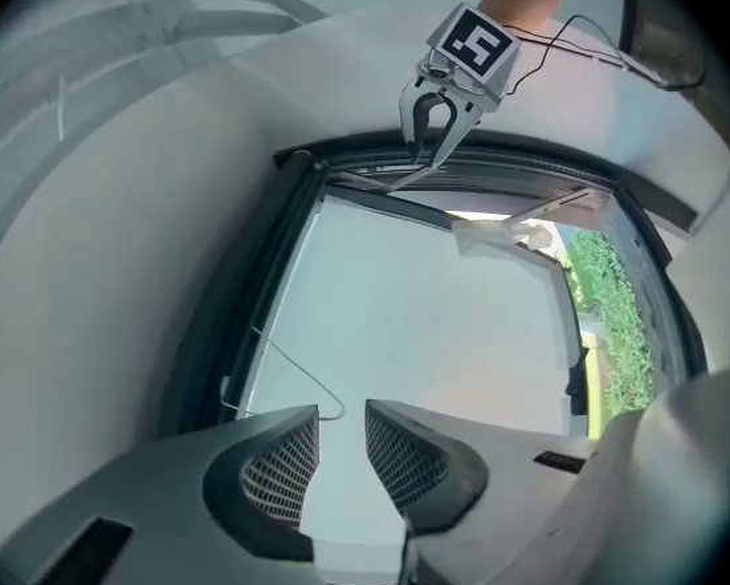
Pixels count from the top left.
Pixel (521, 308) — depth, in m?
0.441 metres
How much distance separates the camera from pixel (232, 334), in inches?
8.5 inches
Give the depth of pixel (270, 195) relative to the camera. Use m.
0.326 metres
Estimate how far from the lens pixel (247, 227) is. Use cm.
28.4 centimetres
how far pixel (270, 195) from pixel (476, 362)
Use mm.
505 millimetres
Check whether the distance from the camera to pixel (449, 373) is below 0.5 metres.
Yes
